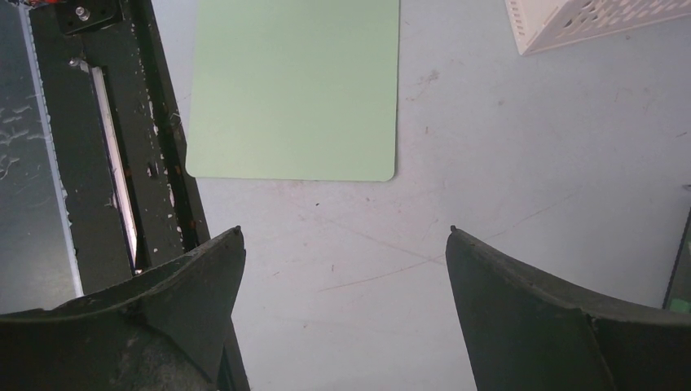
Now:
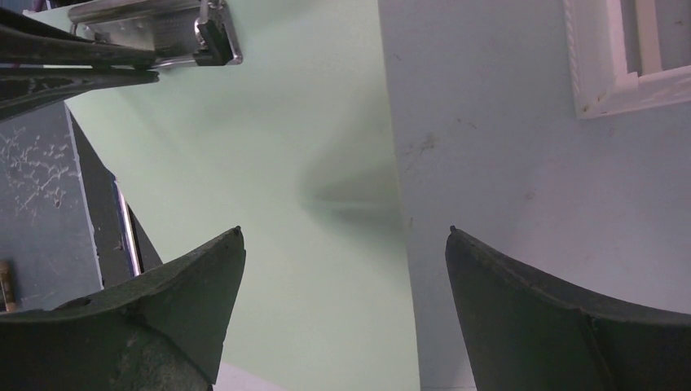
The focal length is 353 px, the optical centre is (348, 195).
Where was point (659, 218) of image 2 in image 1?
[568, 106]
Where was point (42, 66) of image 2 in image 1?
out of view
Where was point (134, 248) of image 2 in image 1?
[130, 203]
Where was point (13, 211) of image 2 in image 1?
out of view
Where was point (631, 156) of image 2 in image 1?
[549, 74]
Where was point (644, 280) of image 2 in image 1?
[568, 141]
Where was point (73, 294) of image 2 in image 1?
[15, 281]
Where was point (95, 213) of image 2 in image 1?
[72, 174]
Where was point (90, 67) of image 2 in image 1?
moved
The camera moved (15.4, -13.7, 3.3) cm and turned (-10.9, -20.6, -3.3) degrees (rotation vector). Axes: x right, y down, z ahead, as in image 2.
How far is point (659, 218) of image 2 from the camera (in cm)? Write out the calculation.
Same point in image 1: (568, 106)
Lens distortion: small
Without the rotation = (568, 106) rotated by (10.9, 20.6, 3.3) degrees = (856, -2)
Shift in y = -2 − 218 = -220 px
Pixels from centre = -2 − 195 = -197 px
Depth = (focal length × move down − pixels from centre × move ahead) ÷ shift = (353 × (-13.7) − (-197) × 3.3) ÷ (-220) = (-4836.1 − (-650.1)) ÷ (-220) = -4186 ÷ (-220) = 19.0 cm
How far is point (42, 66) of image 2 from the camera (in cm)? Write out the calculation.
Same point in image 1: out of view, so can't triangulate
Depth by eye ≈ 11.9 cm
